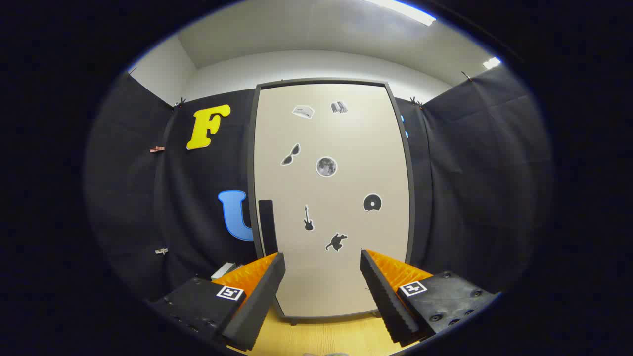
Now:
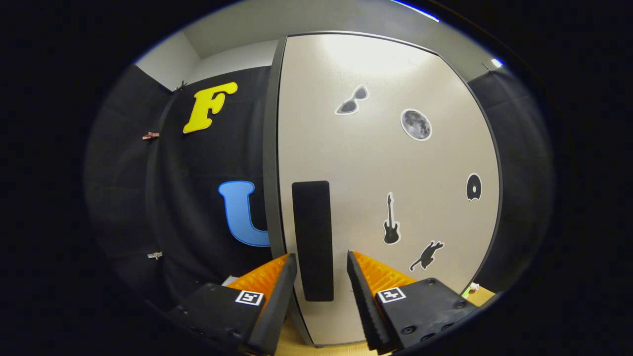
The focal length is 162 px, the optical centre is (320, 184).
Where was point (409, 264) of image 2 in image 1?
[323, 246]
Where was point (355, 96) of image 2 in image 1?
[294, 151]
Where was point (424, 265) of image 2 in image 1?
[336, 248]
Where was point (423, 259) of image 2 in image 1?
[333, 243]
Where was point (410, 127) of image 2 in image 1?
[325, 168]
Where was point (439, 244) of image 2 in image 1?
[343, 236]
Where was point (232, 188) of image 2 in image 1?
[228, 196]
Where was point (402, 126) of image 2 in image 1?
[319, 168]
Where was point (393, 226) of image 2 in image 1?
[309, 221]
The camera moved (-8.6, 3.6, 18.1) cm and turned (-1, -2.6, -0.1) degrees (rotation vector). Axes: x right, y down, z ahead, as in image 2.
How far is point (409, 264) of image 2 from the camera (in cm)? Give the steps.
Match in image 1: (323, 246)
Lens distortion: too large to triangulate
Estimated depth: about 16.2 cm
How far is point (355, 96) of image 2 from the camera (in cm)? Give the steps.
Match in image 1: (294, 151)
Lens distortion: too large to triangulate
Estimated depth: about 16.9 cm
